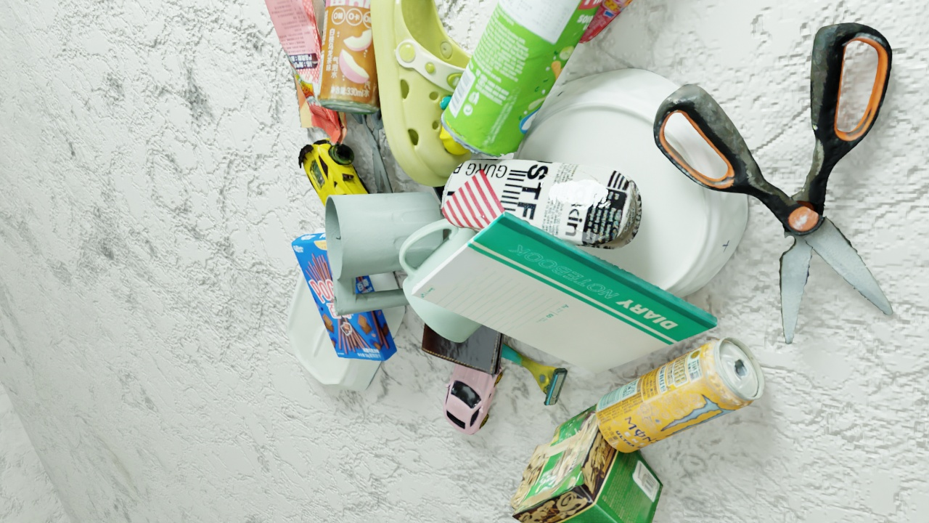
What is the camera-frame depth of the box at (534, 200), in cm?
54.2
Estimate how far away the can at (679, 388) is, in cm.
58.3
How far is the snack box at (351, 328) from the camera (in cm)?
77.1
